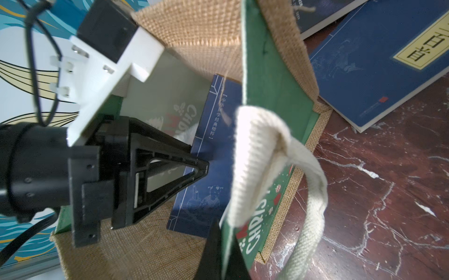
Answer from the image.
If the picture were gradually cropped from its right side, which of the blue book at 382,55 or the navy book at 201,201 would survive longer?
The navy book
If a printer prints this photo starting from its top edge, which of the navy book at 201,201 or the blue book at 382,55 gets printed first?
The blue book
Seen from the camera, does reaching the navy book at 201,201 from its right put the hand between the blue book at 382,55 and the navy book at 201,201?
Yes
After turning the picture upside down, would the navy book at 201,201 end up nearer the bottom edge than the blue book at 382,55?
No
